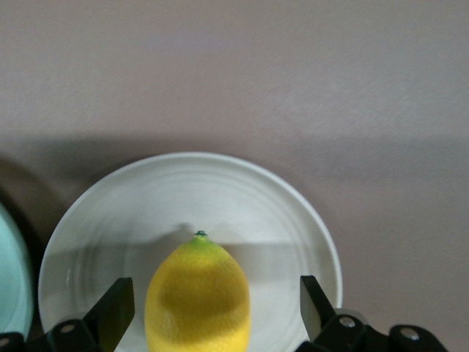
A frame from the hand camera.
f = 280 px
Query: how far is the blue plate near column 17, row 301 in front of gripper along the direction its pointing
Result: 18 millimetres
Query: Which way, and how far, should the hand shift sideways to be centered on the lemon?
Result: 8 millimetres to the left
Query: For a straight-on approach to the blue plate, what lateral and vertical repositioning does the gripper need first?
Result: 132 millimetres to the left / 23 millimetres down
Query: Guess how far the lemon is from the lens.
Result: 137 millimetres
